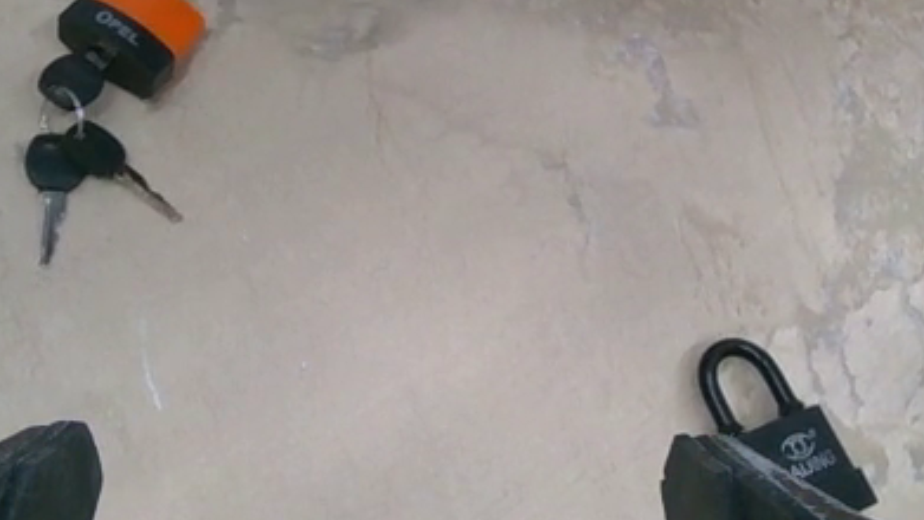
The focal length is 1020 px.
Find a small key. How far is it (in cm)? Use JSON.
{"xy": [100, 157], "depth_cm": 39.8}
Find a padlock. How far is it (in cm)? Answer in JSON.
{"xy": [133, 27], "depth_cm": 40.5}
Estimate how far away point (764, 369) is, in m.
0.450
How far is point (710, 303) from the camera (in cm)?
46.8
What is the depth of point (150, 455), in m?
0.368
